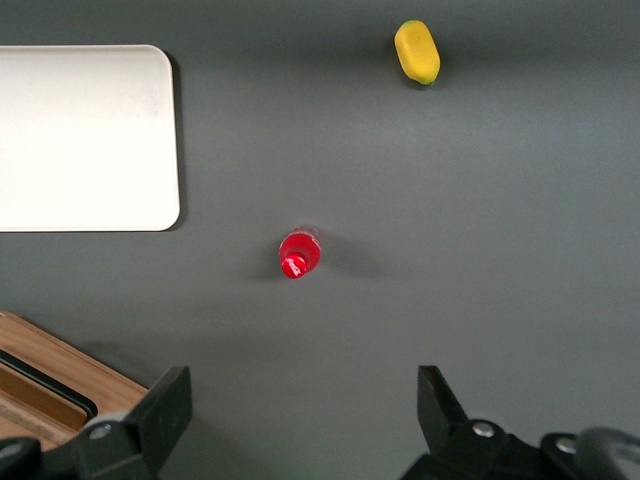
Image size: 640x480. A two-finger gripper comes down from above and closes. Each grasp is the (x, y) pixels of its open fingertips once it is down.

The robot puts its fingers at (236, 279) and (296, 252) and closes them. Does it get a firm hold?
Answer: No

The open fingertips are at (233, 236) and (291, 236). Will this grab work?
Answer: No

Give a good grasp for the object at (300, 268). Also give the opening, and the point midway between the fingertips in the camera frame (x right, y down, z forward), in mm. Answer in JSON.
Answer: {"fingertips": [[268, 273], [323, 245]], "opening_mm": 74, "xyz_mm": [-34, 22, 457]}

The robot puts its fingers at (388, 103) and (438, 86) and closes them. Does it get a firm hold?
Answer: No

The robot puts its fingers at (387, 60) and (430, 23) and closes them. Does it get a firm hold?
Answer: Yes

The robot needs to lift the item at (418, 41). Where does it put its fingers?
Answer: [[390, 66], [440, 46]]

